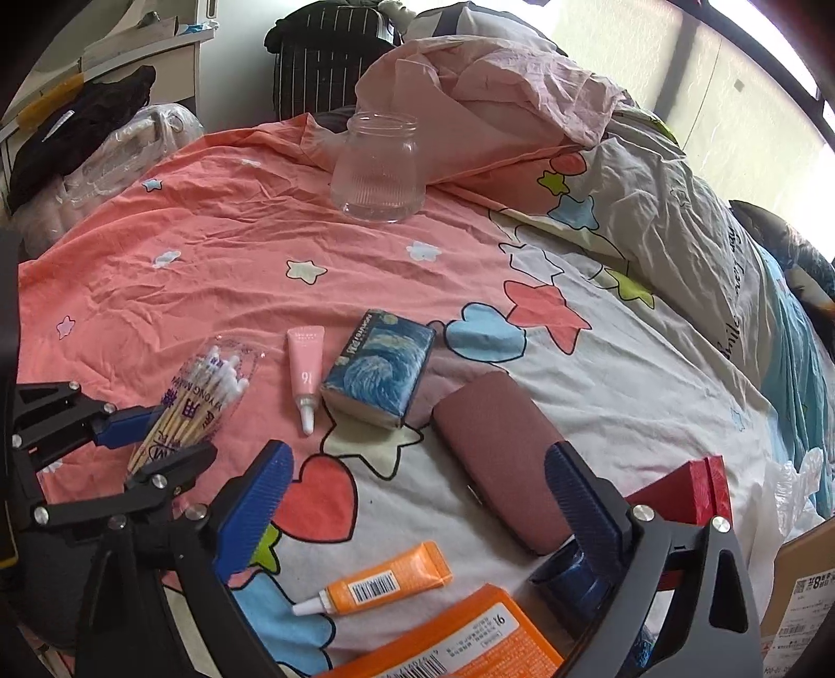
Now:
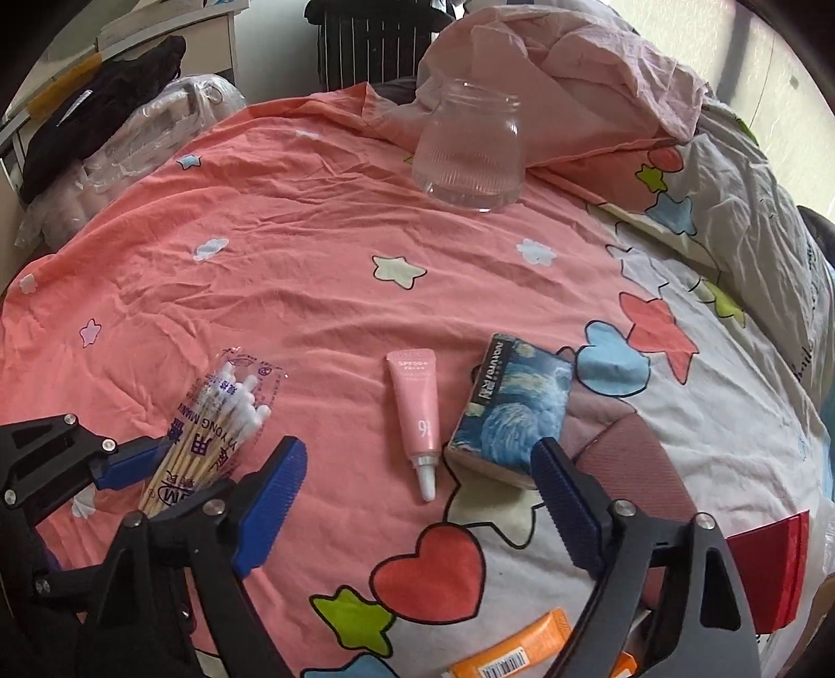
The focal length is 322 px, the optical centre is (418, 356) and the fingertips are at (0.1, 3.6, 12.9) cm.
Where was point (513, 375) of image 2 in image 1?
[375, 336]
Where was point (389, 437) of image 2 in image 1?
[284, 389]
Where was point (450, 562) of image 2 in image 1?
[326, 488]
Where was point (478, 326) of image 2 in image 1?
[360, 307]
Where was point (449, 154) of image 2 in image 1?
[359, 176]
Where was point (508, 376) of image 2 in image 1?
[371, 337]
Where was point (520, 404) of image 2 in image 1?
[378, 357]
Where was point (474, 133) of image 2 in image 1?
[379, 157]
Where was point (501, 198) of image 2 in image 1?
[405, 211]
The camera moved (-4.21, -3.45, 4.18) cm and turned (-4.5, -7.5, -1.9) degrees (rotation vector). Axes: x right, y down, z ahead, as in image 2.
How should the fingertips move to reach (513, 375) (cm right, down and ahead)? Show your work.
Same point in image 1: (375, 336)
Lens distortion: small
Corrected for the turn = (375, 336) rotated by (4.5, 7.5, 1.9) degrees = (418, 310)
Parallax in x = 418 - 513 = -95 px
Pixels from centre = 418 - 418 = 0 px
Depth = (focal length × move right - pixels from centre × move ahead) / parallax = (322 × (-4.21) - 0 × 4.18) / (-95) = (-1355.62 - 0) / (-95) = -1355.62 / (-95) = 14.3 cm
Right of the camera = (x - centre x) × depth / focal length = (513 - 418) × 14.3 / 322 = 4.2 cm
Down from the camera = (y - centre y) × depth / focal length = (375 - 356) × 14.3 / 322 = 0.8 cm
From the fingertips = (right, down, depth) - fingertips = (4.2, 0.8, 14.3) - (0.1, 3.6, 12.9) = (4.1, -2.8, 1.4) cm
Between the fingers? no
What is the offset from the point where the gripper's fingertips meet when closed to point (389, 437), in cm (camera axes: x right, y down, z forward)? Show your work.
Same point in image 1: (284, 389)
Lens distortion: small
Corrected for the turn = (284, 389) rotated by (4.5, 7.5, 1.9) degrees = (331, 359)
Parallax in y = 359 - 437 = -78 px
Pixels from centre = 359 - 356 = 3 px
Depth = (focal length × move down - pixels from centre × move ahead) / parallax = (322 × (-3.45) - 3 × 4.18) / (-78) = (-1110.9 - 12.54) / (-78) = -1123.44 / (-78) = 14.4 cm
Right of the camera = (x - centre x) × depth / focal length = (389 - 418) × 14.4 / 322 = -1.3 cm
Down from the camera = (y - centre y) × depth / focal length = (437 - 356) × 14.4 / 322 = 3.6 cm
From the fingertips = (right, down, depth) - fingertips = (-1.3, 3.6, 14.4) - (0.1, 3.6, 12.9) = (-1.4, 0.0, 1.5) cm
Between the fingers? maybe
